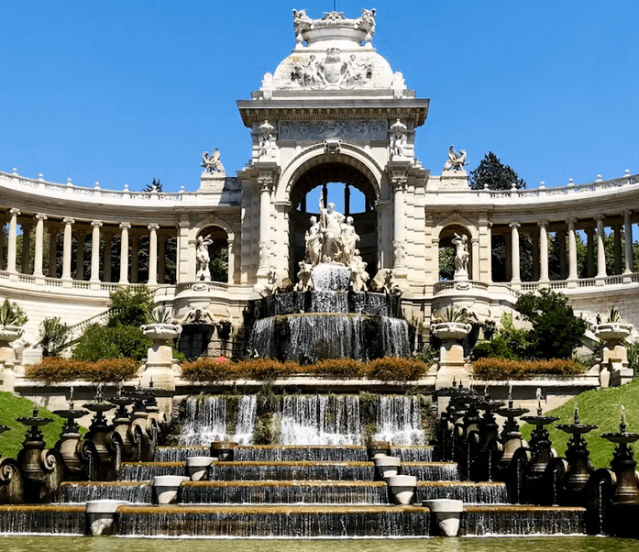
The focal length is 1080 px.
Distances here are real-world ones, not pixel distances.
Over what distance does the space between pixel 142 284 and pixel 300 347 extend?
2522 cm

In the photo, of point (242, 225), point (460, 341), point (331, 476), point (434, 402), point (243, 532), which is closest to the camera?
point (243, 532)

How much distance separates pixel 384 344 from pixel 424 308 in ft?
43.8

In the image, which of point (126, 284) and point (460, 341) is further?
point (126, 284)

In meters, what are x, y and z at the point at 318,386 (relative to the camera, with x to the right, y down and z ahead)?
(-0.04, 4.62, 45.04)

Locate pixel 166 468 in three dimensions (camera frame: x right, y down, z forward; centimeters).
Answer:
(-469, 589, 3310)

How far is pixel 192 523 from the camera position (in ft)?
83.9

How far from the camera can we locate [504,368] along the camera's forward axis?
151 feet

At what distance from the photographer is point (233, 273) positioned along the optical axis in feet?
253

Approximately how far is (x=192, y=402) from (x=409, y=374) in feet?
30.1

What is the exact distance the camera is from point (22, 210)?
79.1 meters

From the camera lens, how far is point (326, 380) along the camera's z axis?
4507 cm

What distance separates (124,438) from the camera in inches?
1410

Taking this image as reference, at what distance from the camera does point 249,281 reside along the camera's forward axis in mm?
75192

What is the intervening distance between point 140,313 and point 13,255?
14135 mm

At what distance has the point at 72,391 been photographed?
4589 cm

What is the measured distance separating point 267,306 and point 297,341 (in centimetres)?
883

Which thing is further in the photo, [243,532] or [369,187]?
[369,187]

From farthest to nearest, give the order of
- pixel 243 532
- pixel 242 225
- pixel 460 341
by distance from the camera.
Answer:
1. pixel 242 225
2. pixel 460 341
3. pixel 243 532

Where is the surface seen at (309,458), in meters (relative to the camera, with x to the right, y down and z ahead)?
(-0.32, 5.74, 34.01)

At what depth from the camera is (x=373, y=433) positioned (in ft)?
134

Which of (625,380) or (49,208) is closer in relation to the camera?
(625,380)

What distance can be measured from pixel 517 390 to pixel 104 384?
17.6m
